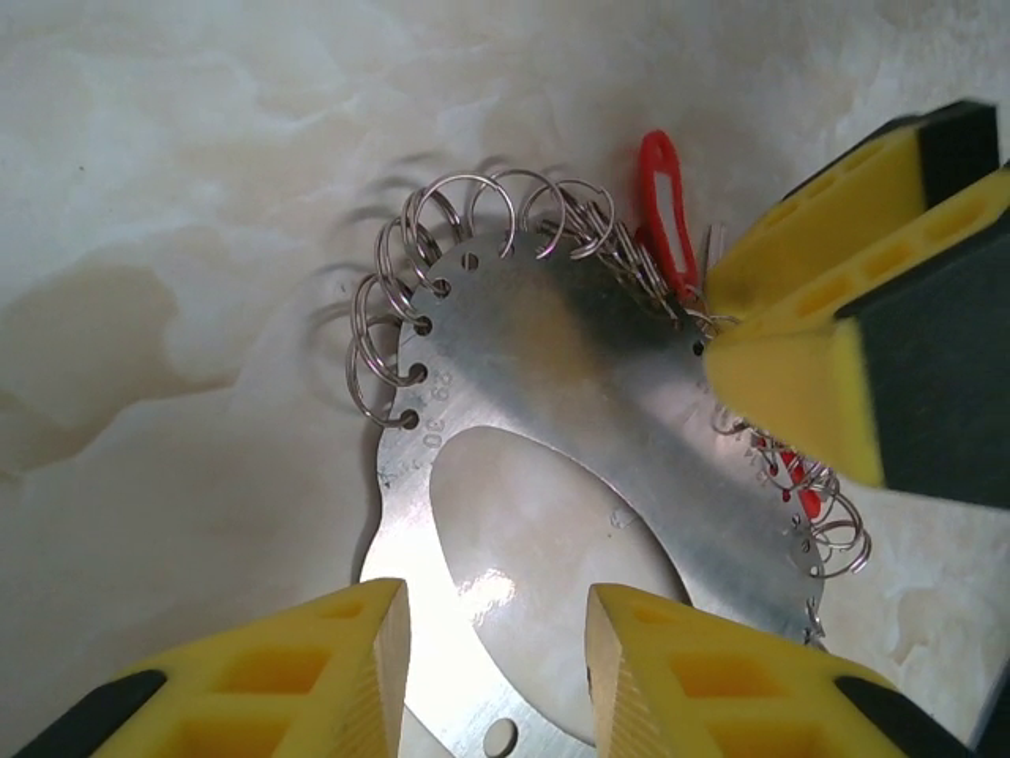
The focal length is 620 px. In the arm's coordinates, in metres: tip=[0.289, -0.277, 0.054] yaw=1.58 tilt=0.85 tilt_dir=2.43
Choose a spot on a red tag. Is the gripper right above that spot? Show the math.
Red tag: at (660, 198)
Spot straight below the gripper: (380, 575)
Offset right in the image ≈ 0.082 m
Offset up in the image ≈ 0.101 m
Image right, in the arm's axes = (cos(yaw), sin(yaw)) = (cos(1.58), sin(1.58)) = (-0.009, 1.000)
Image up, in the arm's axes = (-sin(yaw), cos(yaw)) = (-1.000, -0.009)
Move = offset right · image right + offset up · image up = 0.082 · (-0.009, 1.000) + 0.101 · (-1.000, -0.009) = (-0.102, 0.081) m
New position = tip + move = (0.289, -0.277) + (-0.102, 0.081) = (0.187, -0.196) m
Distance to move = √((-0.102)² + 0.081²) = 0.130 m
Lined up (within 0.02 m)? 0.130 ≥ 0.02, so no
